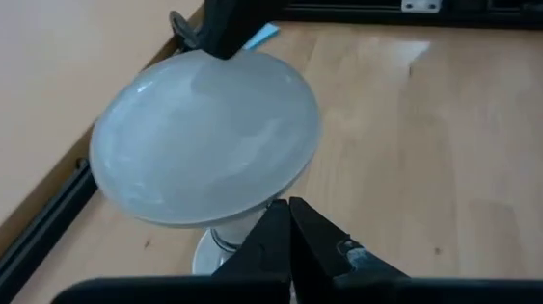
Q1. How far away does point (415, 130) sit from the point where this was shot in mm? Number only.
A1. 322

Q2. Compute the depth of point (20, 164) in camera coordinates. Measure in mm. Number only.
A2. 337

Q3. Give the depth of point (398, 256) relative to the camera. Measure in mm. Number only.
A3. 240

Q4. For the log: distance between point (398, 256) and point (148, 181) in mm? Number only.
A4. 207

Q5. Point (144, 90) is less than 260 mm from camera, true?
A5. Yes

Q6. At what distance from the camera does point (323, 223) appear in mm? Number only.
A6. 84

